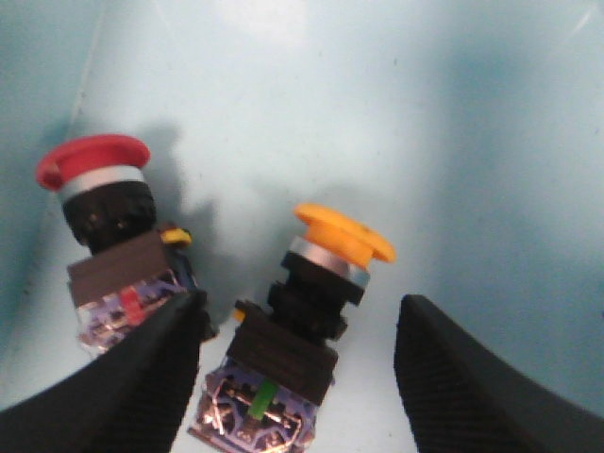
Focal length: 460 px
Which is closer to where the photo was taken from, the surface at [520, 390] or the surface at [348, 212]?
The surface at [520, 390]
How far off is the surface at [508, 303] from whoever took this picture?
0.180 meters
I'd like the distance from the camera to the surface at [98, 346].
0.144 meters
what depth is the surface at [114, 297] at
0.146 meters
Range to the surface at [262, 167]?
0.194 meters
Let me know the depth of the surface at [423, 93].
0.199 meters
